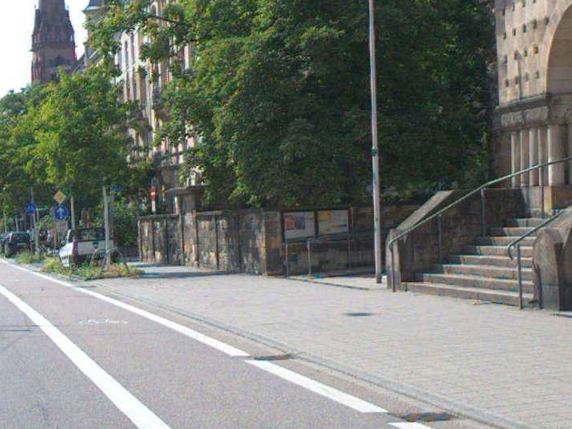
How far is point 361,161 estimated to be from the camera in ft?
108

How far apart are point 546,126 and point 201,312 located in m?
7.90

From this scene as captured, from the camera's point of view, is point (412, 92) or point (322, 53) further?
point (412, 92)

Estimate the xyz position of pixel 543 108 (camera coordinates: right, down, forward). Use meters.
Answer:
(4.90, -1.94, 25.28)

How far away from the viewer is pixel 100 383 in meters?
13.0

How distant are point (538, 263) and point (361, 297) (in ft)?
14.5

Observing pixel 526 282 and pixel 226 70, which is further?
pixel 226 70

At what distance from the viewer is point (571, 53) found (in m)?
25.0

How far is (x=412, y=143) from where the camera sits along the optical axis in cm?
3366

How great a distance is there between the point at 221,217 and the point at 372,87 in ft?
24.9

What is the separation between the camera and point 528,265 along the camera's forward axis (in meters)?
22.5

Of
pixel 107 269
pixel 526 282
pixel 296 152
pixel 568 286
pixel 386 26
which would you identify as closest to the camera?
pixel 568 286

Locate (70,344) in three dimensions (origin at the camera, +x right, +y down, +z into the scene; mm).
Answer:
(-2904, 1676, 17187)

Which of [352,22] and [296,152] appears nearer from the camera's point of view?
[352,22]

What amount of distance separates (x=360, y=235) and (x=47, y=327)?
13048mm

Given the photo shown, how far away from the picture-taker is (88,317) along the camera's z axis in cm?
2191

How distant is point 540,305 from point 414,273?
5783mm

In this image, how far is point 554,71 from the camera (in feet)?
82.0

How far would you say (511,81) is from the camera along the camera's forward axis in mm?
26524

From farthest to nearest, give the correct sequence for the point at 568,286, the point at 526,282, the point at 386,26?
1. the point at 386,26
2. the point at 526,282
3. the point at 568,286

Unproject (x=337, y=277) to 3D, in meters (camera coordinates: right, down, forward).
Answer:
(1.19, 1.43, 30.68)

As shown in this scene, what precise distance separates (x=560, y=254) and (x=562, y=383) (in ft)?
24.7

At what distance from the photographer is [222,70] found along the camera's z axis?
34.0 meters
